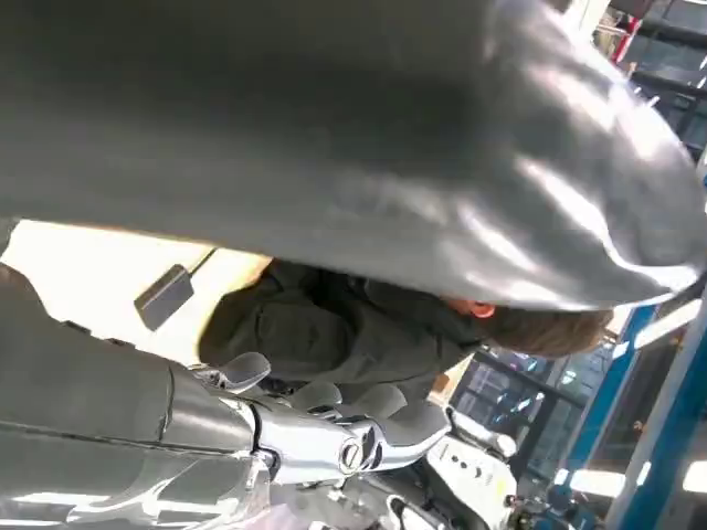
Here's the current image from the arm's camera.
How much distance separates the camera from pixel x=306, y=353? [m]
Approximately 0.684m.
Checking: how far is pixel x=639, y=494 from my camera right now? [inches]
Approximately 138.8in.
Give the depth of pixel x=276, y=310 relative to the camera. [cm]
Approximately 67.3cm.
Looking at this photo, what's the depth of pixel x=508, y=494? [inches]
Approximately 75.2in.
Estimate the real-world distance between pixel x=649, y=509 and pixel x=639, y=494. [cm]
Approximately 11.5cm.
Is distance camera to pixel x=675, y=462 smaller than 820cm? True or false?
True.
